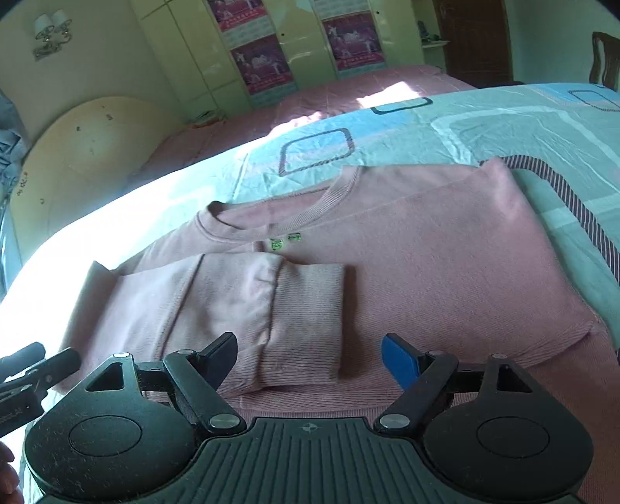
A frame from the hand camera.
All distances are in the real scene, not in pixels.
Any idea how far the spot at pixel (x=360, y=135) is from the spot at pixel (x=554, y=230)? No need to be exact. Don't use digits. twenty-eight centimetres
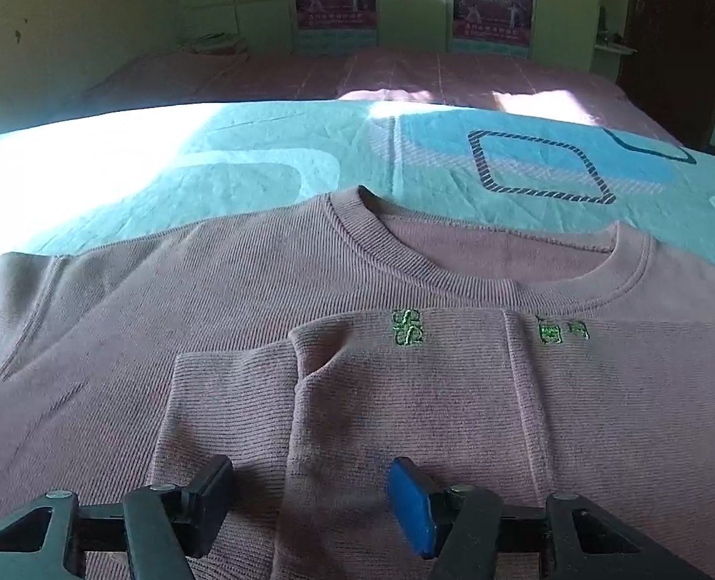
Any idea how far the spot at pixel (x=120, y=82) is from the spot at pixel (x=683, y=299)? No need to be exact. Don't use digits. one hundred seventy-five centimetres
